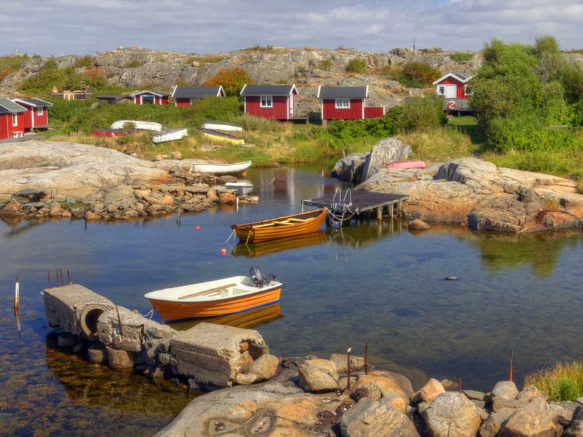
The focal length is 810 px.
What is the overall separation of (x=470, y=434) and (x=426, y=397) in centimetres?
147

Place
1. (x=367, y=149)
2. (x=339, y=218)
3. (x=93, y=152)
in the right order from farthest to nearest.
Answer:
1. (x=367, y=149)
2. (x=93, y=152)
3. (x=339, y=218)

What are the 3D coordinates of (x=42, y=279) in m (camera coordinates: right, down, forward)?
(-8.68, 2.14, 29.00)

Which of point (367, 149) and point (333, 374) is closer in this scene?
point (333, 374)

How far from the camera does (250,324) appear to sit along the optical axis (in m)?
23.6

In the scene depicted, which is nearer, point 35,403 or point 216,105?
point 35,403

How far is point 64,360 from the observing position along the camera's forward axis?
2100 cm

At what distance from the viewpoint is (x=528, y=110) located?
200 feet

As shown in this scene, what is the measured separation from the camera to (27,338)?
22664 mm

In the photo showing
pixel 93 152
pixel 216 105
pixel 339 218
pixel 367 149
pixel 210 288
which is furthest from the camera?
pixel 216 105

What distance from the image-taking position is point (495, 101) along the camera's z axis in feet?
197

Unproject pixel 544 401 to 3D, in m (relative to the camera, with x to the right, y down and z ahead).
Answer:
(4.71, 3.40, 14.87)

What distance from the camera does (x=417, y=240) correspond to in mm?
36847

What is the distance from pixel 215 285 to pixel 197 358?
6.06 m

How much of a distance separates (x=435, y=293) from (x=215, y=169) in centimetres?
3027

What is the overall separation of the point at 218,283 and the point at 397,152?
32268 mm

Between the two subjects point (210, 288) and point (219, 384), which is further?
point (210, 288)

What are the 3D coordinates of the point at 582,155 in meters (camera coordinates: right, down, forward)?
(18.25, -3.94, 50.11)

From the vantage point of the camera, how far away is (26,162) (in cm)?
5352

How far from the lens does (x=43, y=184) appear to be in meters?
48.2

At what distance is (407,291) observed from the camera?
88.7 feet

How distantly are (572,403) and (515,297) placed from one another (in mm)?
10895

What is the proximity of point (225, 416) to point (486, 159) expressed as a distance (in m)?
41.3
